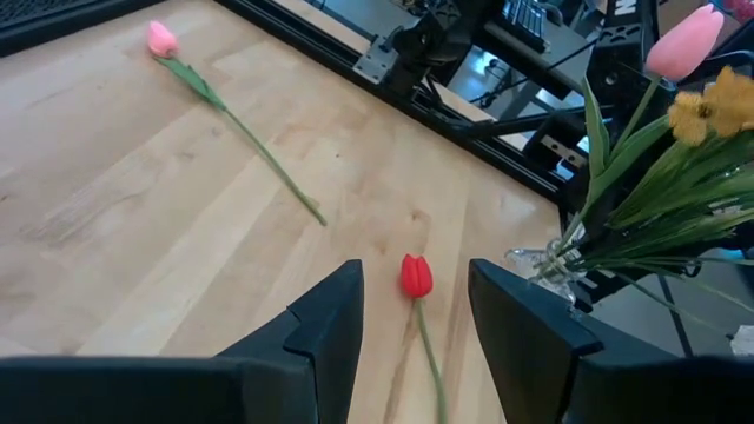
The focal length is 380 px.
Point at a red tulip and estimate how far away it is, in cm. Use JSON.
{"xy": [415, 277], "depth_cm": 40.9}
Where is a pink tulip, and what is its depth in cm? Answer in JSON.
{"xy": [163, 38], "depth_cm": 47.3}
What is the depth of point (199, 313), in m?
0.318
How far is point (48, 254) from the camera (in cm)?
29.6
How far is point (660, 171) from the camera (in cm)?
30.4
